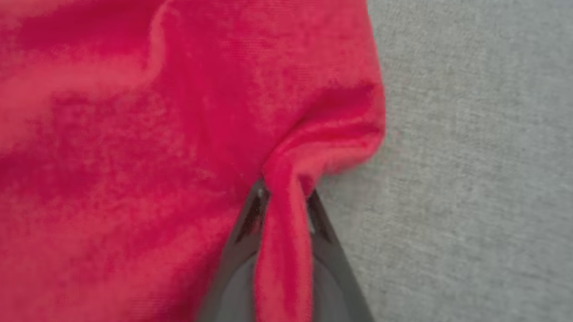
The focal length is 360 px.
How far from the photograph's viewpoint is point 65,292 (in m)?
0.078

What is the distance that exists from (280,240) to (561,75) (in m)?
0.127

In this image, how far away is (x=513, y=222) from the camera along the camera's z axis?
0.105 metres

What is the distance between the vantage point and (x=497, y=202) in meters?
0.108

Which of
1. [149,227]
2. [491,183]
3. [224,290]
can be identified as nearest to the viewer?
[224,290]

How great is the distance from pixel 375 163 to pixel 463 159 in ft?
0.090

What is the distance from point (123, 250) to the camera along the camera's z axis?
85 mm

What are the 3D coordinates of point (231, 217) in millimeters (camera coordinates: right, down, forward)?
(-14, 15, 93)

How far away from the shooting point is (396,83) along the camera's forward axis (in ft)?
0.425

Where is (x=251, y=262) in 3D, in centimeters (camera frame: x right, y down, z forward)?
(-0.7, 2.1, 7.4)

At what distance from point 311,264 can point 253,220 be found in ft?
0.066

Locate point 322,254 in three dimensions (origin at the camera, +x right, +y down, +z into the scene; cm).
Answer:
(0.7, 1.9, 7.4)

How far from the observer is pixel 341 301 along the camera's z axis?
0.214ft

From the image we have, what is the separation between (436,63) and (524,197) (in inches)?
2.20

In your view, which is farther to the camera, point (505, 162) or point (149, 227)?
point (505, 162)

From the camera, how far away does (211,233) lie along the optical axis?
90mm

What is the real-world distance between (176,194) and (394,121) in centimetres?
7.3

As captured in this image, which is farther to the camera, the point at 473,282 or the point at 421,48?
the point at 421,48

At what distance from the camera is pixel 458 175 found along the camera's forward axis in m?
0.112

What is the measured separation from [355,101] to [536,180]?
0.063 meters

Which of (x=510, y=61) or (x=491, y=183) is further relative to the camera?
(x=510, y=61)

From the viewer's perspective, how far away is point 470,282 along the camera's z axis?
0.316 feet

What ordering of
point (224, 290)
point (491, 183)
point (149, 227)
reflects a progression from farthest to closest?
point (491, 183)
point (149, 227)
point (224, 290)
